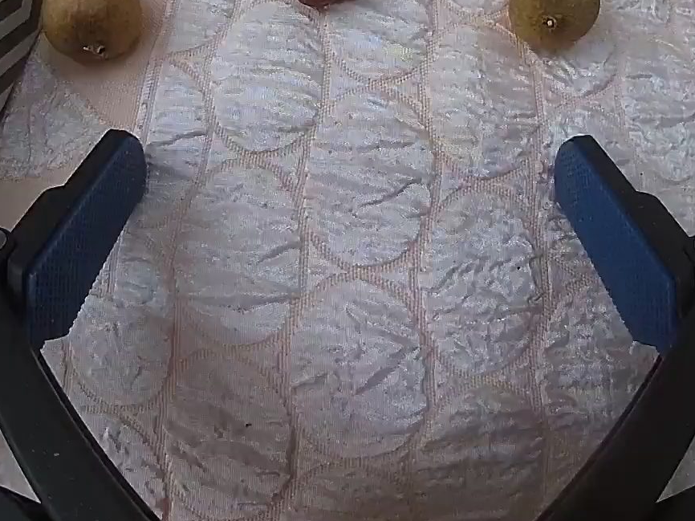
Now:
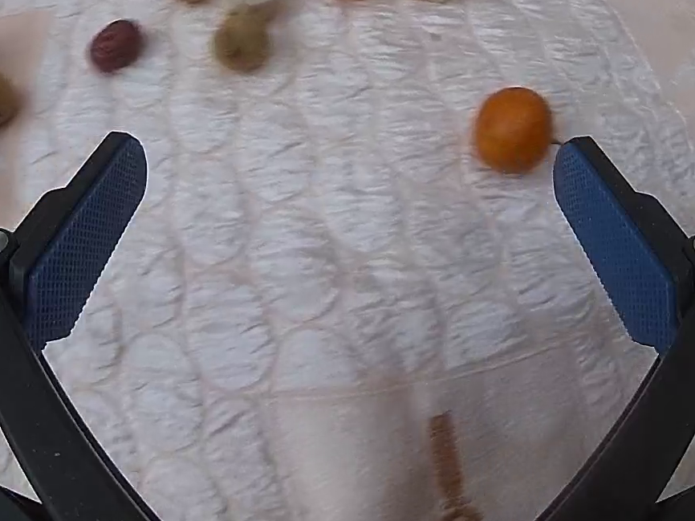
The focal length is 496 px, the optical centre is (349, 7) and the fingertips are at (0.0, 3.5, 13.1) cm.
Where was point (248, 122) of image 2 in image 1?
[554, 136]
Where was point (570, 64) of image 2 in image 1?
out of view
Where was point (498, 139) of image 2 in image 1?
out of view
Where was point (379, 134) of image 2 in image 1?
out of view
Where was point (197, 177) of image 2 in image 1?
[467, 223]
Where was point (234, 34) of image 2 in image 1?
out of view
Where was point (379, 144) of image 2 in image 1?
out of view
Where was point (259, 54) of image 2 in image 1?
[581, 28]
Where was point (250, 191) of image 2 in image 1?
[550, 255]
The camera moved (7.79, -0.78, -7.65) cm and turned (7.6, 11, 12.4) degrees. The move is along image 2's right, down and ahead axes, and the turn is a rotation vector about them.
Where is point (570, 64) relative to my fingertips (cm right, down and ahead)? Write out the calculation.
Same point in image 1: out of view, so can't triangulate
Depth by eye ≈ 21.3 cm
Right of the camera ≈ 10.3 cm
Down from the camera ≈ 2.7 cm
Offset = (right, down, depth) - fingertips = (10.3, 2.7, 21.3) - (0.0, 3.5, 13.1) = (10.3, -0.8, 8.2) cm
If I closed now, would that point be between the fingertips? no
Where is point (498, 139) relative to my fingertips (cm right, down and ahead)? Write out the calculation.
Same point in image 1: out of view, so can't triangulate
Depth by eye ≈ 16.6 cm
Right of the camera ≈ 5.3 cm
Down from the camera ≈ 4.7 cm
Offset = (right, down, depth) - fingertips = (5.3, 4.7, 16.6) - (0.0, 3.5, 13.1) = (5.3, 1.2, 3.5) cm
If I closed now, would that point be between the fingertips? no
